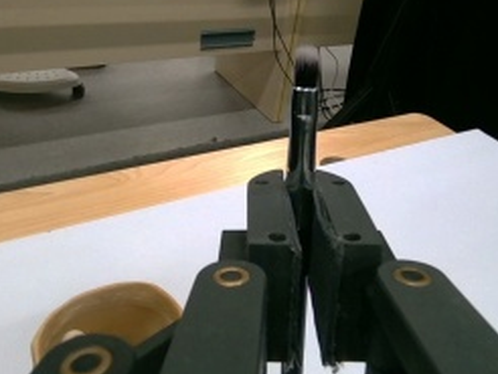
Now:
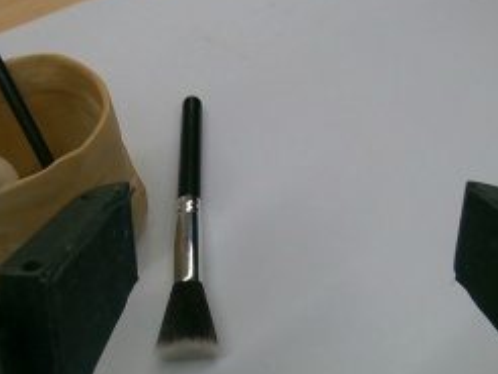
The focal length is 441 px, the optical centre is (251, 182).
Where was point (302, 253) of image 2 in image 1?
out of view
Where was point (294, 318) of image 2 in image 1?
out of view
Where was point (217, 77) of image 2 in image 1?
hidden
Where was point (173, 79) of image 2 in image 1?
hidden
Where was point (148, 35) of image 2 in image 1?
[205, 244]
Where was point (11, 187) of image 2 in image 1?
out of view
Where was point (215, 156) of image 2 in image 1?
hidden
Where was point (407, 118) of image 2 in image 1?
hidden
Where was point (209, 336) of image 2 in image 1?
out of view
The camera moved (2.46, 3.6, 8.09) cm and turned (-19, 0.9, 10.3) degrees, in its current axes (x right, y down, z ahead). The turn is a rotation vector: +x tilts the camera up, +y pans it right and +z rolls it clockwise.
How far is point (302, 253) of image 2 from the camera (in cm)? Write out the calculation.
In image 1: out of view, so can't triangulate
Depth by eye ≈ 21.4 cm
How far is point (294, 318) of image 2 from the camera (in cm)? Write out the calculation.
In image 1: out of view, so can't triangulate
Depth by eye ≈ 19.6 cm
